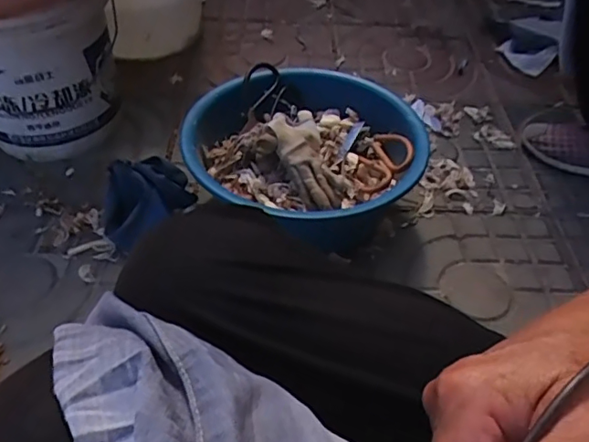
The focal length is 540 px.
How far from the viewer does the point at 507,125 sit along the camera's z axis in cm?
89.5

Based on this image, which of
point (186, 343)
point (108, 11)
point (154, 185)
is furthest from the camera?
point (108, 11)

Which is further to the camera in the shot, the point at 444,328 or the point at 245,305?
the point at 444,328

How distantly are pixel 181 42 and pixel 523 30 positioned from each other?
0.648 metres

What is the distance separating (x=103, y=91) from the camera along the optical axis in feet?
2.816

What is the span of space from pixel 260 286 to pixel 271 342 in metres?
0.030

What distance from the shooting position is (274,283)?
0.287m

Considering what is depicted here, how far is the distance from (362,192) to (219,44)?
551mm

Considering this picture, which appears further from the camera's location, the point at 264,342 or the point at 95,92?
the point at 95,92

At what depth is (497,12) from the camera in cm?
101.9

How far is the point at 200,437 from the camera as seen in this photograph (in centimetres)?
19.8

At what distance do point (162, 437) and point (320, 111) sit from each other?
28.31 inches

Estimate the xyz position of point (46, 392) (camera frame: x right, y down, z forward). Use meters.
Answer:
(-0.104, 0.071, 0.225)

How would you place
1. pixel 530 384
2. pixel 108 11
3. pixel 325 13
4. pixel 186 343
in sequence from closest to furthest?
1. pixel 530 384
2. pixel 186 343
3. pixel 108 11
4. pixel 325 13

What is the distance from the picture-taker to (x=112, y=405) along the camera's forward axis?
222 mm

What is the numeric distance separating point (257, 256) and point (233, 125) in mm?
546

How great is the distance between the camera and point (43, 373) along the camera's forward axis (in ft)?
0.761

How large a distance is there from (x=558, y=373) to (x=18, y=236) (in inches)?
29.81

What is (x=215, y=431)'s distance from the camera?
7.80 inches

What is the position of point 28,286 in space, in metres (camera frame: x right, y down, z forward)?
(-0.355, 0.087, 0.721)

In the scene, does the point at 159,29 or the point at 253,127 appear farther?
the point at 159,29

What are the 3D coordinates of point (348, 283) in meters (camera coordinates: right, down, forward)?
(0.030, 0.035, 0.303)

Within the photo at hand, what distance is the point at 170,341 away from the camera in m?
0.248
